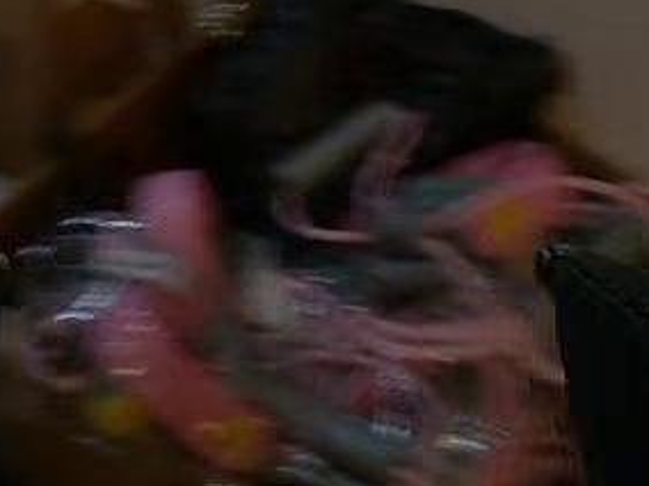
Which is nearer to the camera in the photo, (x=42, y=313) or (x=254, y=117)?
(x=42, y=313)

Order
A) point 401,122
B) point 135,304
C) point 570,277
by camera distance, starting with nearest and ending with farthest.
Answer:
1. point 570,277
2. point 135,304
3. point 401,122

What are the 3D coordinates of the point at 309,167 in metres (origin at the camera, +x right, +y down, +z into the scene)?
(-0.012, -0.057, 0.699)

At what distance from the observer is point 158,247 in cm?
62.1

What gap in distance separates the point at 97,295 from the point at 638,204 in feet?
1.196

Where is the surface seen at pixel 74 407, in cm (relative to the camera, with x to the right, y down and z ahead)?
(-16.0, 10.5, 59.8)

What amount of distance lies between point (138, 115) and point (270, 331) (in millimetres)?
253

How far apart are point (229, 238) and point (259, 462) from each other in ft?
0.637

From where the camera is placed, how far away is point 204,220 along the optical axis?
0.673m

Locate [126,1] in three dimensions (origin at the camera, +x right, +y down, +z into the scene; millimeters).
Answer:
(-202, -248, 930)

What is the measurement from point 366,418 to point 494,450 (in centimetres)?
7.7

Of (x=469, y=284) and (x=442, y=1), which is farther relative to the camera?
(x=442, y=1)

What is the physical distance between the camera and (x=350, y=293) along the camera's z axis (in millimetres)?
658

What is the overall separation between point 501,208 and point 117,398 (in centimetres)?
26.7

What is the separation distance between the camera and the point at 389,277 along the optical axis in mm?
657

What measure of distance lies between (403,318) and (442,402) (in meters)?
0.063

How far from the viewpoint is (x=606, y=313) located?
0.344ft

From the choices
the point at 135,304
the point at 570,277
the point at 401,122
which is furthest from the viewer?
the point at 401,122

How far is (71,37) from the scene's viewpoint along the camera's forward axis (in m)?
0.899

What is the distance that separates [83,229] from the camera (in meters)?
0.637

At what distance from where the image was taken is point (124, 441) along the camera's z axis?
58.4 centimetres

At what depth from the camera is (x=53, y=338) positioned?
0.586 metres

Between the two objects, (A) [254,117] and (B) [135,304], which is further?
(A) [254,117]
